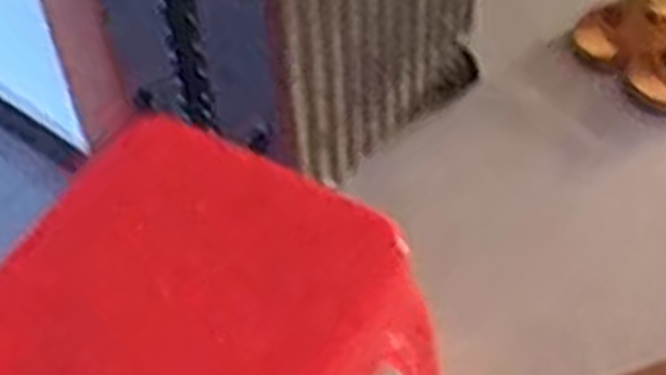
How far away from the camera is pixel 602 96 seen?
1720mm

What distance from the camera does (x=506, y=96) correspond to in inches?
69.29

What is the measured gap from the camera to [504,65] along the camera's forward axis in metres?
1.814

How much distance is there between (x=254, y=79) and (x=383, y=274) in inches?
14.00

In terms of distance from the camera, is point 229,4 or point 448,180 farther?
point 448,180

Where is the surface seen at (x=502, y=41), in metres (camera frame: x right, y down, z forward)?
(0.263, -0.225, 1.858)

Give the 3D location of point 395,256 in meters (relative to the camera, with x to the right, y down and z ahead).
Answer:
(0.053, 0.059, 1.031)

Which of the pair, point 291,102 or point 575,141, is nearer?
point 291,102

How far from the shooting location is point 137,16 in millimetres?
1379

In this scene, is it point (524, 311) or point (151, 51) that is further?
point (524, 311)

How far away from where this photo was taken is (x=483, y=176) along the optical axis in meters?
1.851

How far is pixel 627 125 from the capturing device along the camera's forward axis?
1.717 meters

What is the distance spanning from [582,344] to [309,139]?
2.175 ft

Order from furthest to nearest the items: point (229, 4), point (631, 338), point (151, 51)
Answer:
point (631, 338)
point (151, 51)
point (229, 4)

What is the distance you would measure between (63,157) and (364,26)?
20.10 inches

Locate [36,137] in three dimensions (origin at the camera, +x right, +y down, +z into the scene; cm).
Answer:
(-40.1, -6.8, 167.6)

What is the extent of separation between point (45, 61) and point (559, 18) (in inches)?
30.69

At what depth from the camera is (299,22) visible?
4.150 ft

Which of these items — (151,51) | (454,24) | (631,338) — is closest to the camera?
(151,51)

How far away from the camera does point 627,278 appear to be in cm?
176.5

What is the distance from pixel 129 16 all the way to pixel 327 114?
249mm

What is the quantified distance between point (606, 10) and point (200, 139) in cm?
86.6

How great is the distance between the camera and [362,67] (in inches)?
57.13
